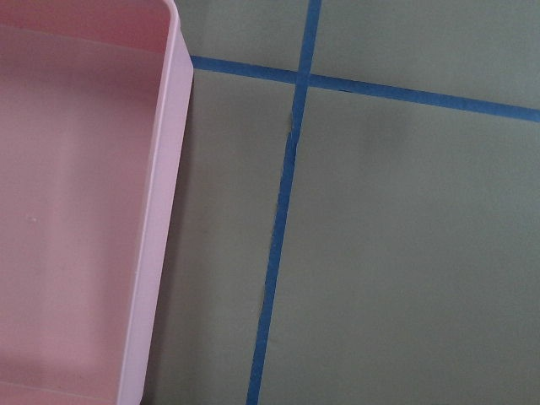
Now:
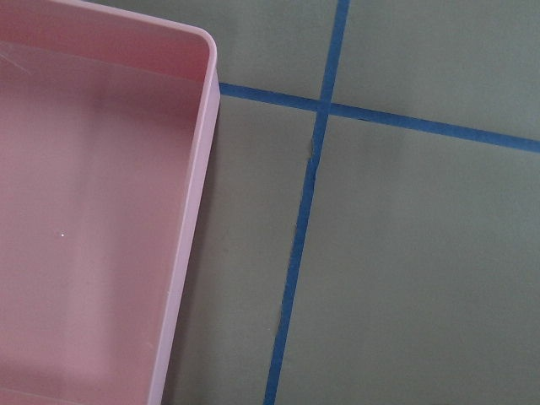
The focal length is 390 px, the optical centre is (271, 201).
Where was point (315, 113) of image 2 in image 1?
[294, 85]
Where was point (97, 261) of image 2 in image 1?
[73, 246]
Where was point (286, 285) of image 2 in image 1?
[269, 265]
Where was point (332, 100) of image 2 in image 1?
[311, 72]
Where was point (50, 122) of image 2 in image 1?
[17, 102]
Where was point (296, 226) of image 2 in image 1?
[277, 204]
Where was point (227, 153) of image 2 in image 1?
[203, 130]
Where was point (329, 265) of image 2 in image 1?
[312, 243]
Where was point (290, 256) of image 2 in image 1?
[272, 235]
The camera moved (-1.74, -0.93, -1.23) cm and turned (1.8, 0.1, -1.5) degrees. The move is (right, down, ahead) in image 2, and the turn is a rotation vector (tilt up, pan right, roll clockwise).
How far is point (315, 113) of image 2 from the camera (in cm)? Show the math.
In image 1: (294, 85)
Lens distortion: small
Corrected for the turn = (294, 85) rotated by (-1.8, -0.1, 1.5) degrees = (296, 99)
Parallax in x = 296 - 315 = -19 px
Pixels from centre = 296 - 271 = 25 px
Depth = (focal length · move right - pixels from centre · move ahead) / parallax = (390 · (-1.74) - 25 · (-1.23)) / (-19) = (-678.6 - (-30.75)) / (-19) = -647.85 / (-19) = 34.1 cm
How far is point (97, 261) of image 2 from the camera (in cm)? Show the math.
In image 1: (73, 246)
Lens distortion: small
Corrected for the turn = (73, 246) rotated by (-1.8, -0.1, 1.5) degrees = (70, 253)
Parallax in x = 70 - 97 = -27 px
Pixels from centre = 70 - 271 = -201 px
Depth = (focal length · move right - pixels from centre · move ahead) / parallax = (390 · (-1.74) - (-201) · (-1.23)) / (-27) = (-678.6 - 247.23) / (-27) = -925.83 / (-27) = 34.3 cm
